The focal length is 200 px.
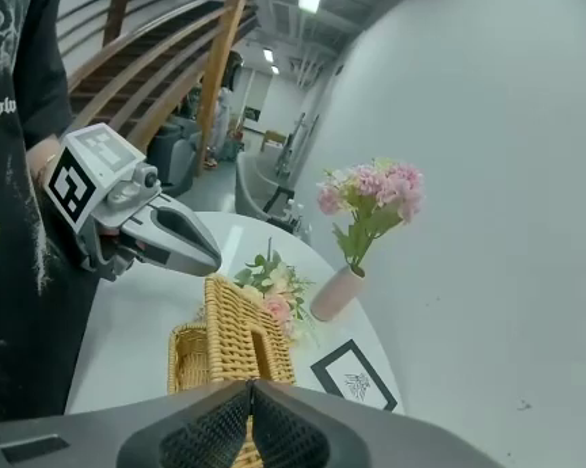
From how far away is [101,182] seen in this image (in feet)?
0.387

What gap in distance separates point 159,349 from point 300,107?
5.108 meters

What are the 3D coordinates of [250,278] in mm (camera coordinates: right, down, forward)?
(-80, 84, 376)

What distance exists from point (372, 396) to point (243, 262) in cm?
37.4

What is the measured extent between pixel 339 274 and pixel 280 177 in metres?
3.815

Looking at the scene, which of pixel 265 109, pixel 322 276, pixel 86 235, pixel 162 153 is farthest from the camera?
pixel 265 109

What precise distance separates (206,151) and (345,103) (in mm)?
2204

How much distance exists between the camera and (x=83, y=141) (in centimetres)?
11.9

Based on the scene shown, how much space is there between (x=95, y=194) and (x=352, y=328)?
0.463 meters

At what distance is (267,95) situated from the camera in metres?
4.281

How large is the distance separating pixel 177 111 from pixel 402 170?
3.026 meters

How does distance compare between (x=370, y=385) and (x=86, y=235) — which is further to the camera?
(x=370, y=385)

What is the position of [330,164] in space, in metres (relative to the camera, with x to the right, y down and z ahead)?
(0.286, -0.523, 1.590)

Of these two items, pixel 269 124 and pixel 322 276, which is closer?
pixel 322 276

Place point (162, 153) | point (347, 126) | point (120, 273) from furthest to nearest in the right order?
point (162, 153), point (347, 126), point (120, 273)

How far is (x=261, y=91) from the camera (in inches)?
167.00

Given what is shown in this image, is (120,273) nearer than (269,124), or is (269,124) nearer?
(120,273)

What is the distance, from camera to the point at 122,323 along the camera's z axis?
8.72 inches

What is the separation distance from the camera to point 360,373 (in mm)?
315

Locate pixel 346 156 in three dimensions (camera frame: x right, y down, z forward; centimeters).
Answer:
(33.6, -48.2, 129.9)

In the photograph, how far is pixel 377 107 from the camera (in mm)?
1070

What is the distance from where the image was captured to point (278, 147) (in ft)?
14.826

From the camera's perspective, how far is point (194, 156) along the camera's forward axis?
2.207 metres
